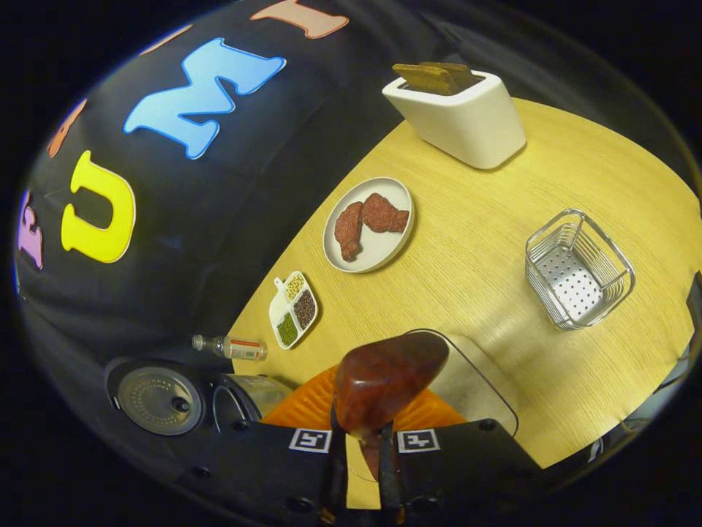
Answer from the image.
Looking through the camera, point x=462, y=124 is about 22.0 cm away.
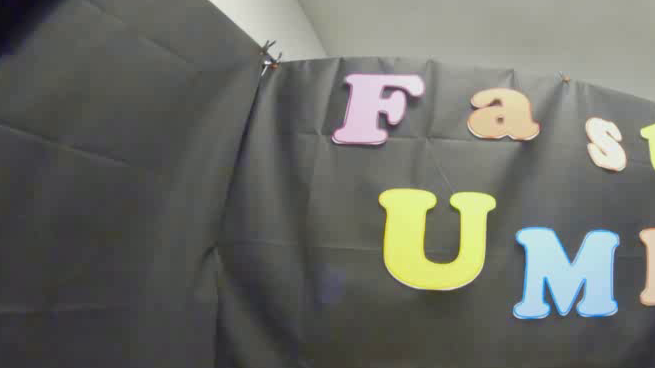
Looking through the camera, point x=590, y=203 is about 79.7 cm away.
